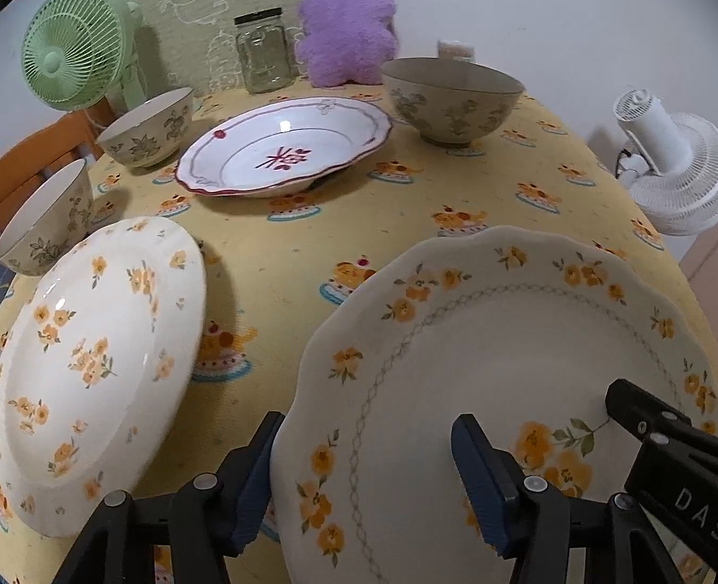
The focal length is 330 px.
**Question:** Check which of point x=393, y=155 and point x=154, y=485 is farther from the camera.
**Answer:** Point x=393, y=155.

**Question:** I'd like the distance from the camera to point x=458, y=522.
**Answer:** About 10 centimetres.

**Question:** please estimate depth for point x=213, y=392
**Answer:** About 14 centimetres.

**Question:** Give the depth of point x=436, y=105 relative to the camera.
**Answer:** About 22 centimetres.

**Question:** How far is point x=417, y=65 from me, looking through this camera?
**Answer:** About 27 centimetres.

